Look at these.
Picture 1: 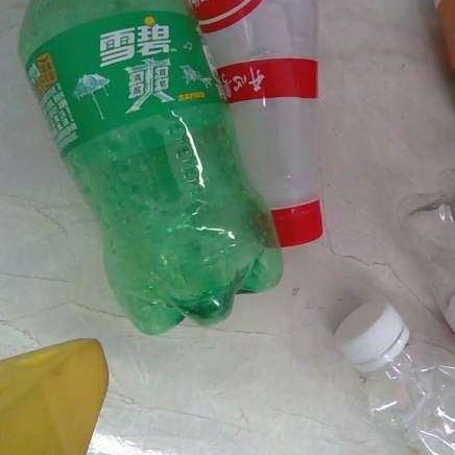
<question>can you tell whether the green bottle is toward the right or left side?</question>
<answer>left</answer>
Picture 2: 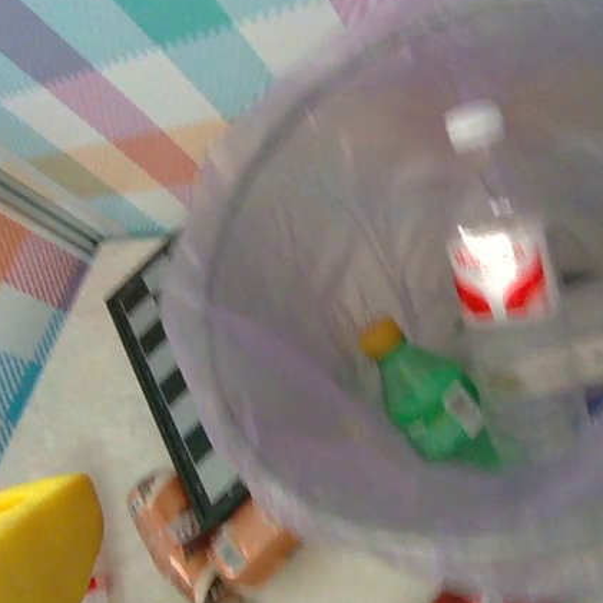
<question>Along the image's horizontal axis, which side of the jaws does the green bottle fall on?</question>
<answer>right</answer>
